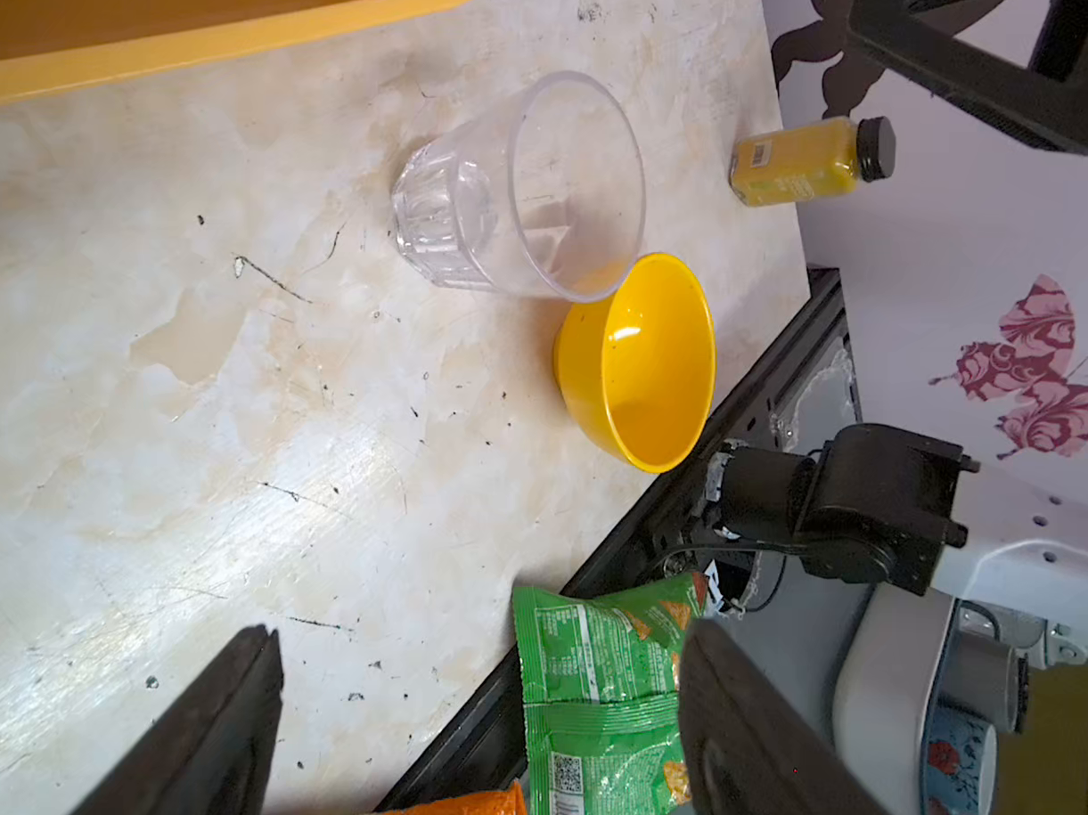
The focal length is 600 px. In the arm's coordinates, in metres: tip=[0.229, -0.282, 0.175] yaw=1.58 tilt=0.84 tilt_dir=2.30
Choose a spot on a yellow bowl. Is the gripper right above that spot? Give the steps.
Yellow bowl: pixel (633, 350)
Going straight down, the gripper lands at: (176, 487)
Error right in the picture ~ 0.258 m
Error up in the picture ~ 0.047 m
Picture right, in the arm's axes = (cos(yaw), sin(yaw)) = (cos(1.58), sin(1.58)) = (-0.009, 1.000)
Picture up, in the arm's axes = (-sin(yaw), cos(yaw)) = (-1.000, -0.009)
Move = error right * picture right + error up * picture up = 0.258 * (-0.009, 1.000) + 0.047 * (-1.000, -0.009) = (-0.049, 0.258) m
Target = tip + move = (0.229, -0.282) + (-0.049, 0.258) = (0.180, -0.024) m
Length of the move = sqrt((-0.049)**2 + 0.258**2) = 0.263 m
Lined up (within 0.02 m)? 0.263 >= 0.02, so no
